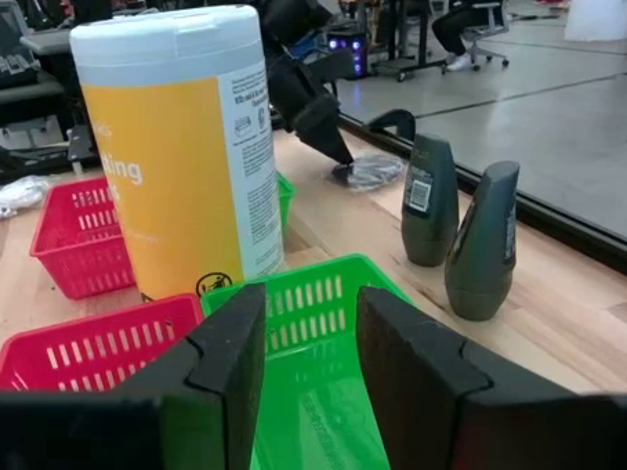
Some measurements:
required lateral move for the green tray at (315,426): right
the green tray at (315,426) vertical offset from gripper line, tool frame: down: 14.0 cm
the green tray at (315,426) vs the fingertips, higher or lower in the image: lower
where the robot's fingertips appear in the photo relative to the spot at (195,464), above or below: above
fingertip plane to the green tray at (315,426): 9.9 cm
